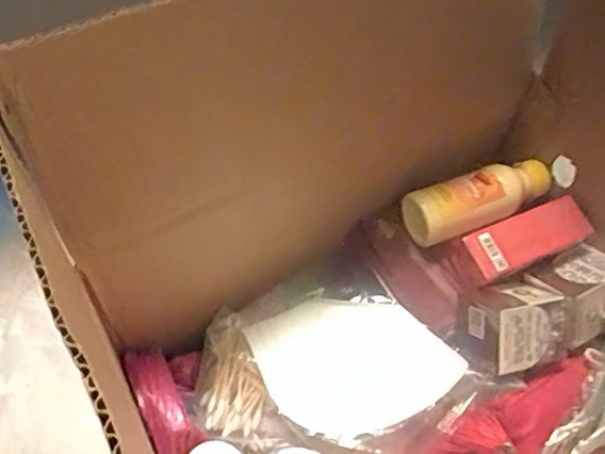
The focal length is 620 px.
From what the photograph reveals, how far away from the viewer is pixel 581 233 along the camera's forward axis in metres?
0.434

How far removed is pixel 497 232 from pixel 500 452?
14.5 cm

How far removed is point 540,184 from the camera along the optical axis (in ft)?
1.547

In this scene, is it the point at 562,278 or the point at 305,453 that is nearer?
the point at 305,453

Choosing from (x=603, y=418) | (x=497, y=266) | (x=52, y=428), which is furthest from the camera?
(x=52, y=428)

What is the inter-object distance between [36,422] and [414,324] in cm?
34.1

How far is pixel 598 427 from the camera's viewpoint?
0.382 metres

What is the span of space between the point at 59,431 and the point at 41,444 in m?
0.018

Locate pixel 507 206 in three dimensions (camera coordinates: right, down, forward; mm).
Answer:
(148, -15, 448)

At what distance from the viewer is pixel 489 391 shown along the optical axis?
0.418 metres

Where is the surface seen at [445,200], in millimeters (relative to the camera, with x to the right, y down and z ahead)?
(104, -19, 452)

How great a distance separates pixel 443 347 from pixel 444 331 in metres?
0.031

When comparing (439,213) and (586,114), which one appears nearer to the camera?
(586,114)

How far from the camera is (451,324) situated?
0.447 meters

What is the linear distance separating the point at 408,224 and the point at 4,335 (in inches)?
15.67

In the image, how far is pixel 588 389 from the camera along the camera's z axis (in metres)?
0.411

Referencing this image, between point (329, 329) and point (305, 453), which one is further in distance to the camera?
point (329, 329)

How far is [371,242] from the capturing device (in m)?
0.491

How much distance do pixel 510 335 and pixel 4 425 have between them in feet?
1.399

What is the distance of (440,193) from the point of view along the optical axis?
45.5 cm

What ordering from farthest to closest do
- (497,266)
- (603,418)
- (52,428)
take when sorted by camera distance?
(52,428) → (497,266) → (603,418)

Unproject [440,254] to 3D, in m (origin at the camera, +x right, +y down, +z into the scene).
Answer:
(0.102, 0.020, 0.463)

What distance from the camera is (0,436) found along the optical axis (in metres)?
0.533
